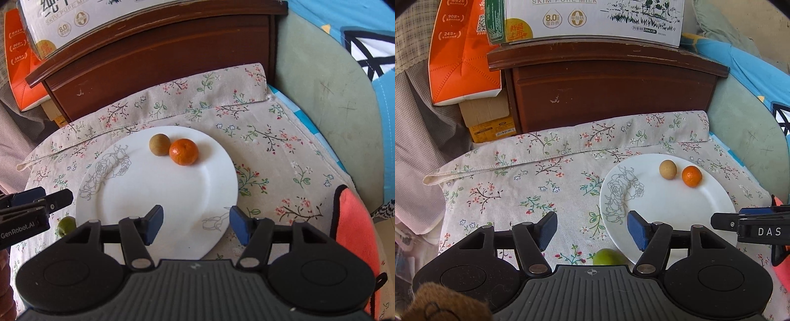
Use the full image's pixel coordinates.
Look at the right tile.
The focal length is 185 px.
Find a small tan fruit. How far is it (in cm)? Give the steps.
Pixel: (667, 169)
Opposite edges: (668, 159), (668, 179)
Size in the image = 179 - 159 = 20 px
Actual size ≈ 2.9 cm
Distance from the camera = focal length × actual size / size in the image = 185 × 2.9 / 20 = 26.8 cm
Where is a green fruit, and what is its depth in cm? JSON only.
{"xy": [607, 257], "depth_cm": 16.5}
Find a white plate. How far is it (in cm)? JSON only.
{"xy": [671, 210], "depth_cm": 22.3}
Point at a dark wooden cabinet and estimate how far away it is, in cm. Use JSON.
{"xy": [612, 91], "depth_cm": 29.2}
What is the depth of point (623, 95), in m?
0.302
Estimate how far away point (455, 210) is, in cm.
20.5
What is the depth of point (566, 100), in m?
0.283
